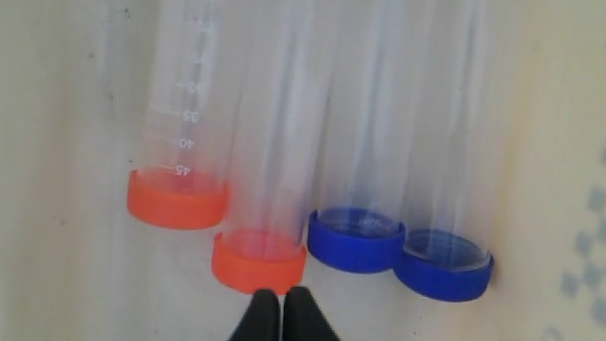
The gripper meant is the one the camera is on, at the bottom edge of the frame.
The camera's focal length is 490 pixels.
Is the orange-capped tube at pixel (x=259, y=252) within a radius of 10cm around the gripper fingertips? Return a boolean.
true
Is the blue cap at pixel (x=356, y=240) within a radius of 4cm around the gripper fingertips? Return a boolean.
false
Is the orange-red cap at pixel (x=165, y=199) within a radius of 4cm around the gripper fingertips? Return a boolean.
false
